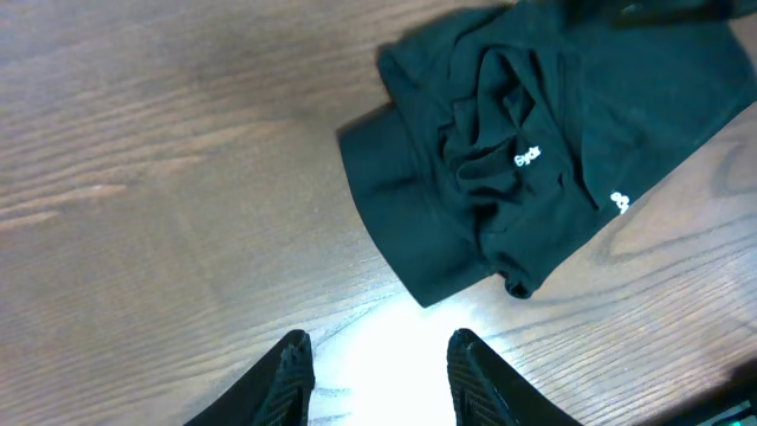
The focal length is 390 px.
Input: how far do I still have to push forward to be even with the shirt at x=534, y=154
(Unit: cm)
Output: Around 24.4 cm forward.
Input: Camera view: the shirt at x=534, y=154 left or right of the gripper?
Output: I'd say right.
